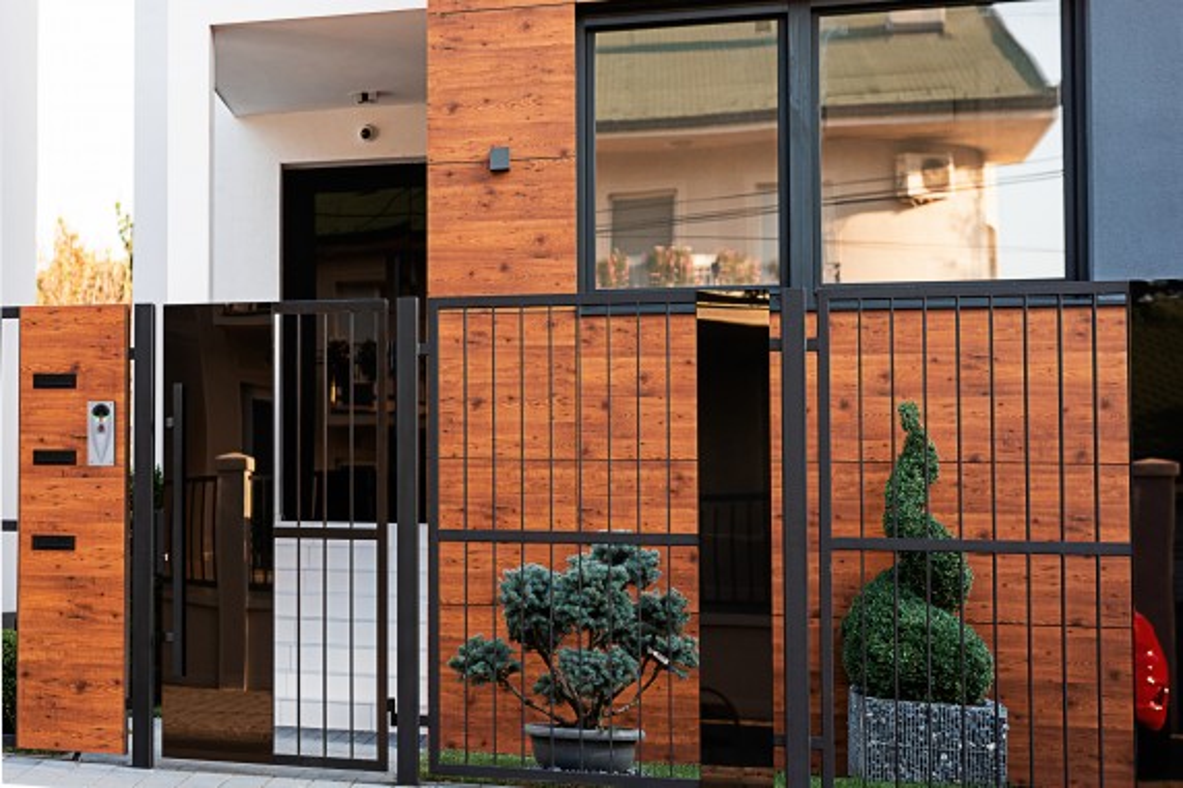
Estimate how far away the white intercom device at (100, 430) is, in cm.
541.8
